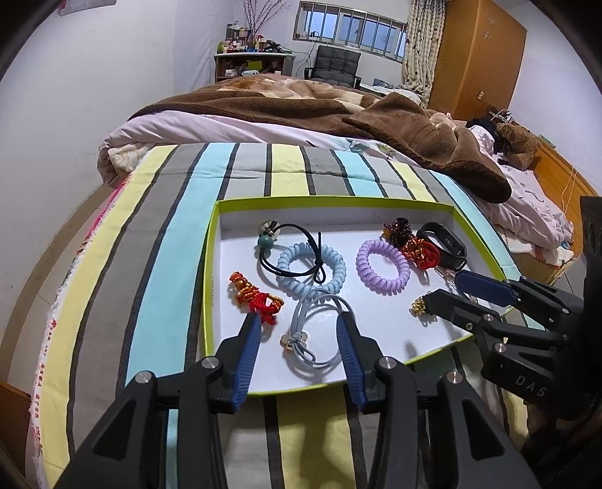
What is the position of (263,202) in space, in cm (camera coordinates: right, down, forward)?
(-3.0, -4.9, 19.6)

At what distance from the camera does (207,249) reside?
14.9 cm

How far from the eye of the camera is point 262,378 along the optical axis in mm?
130

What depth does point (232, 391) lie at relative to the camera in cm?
6.8

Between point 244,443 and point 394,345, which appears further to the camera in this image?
point 394,345

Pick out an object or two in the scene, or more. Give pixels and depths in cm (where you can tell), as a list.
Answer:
- striped bedspread (166, 241): 19.0 cm
- pale blue hair tie (320, 331)

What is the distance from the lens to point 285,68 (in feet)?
5.59

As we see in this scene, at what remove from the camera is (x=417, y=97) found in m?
1.68

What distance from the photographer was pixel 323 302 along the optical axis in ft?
0.56

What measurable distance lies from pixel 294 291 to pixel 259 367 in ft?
0.21

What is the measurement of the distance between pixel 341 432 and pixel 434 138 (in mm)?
693

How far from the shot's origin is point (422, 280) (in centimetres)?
19.8

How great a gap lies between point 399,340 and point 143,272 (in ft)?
0.70

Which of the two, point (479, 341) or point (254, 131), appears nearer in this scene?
point (479, 341)

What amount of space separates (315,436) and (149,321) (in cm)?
13.8

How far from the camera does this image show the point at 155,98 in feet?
3.54

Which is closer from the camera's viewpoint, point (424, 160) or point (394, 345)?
point (394, 345)

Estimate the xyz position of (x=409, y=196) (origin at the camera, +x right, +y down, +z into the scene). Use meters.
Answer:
(0.161, -0.090, 0.298)
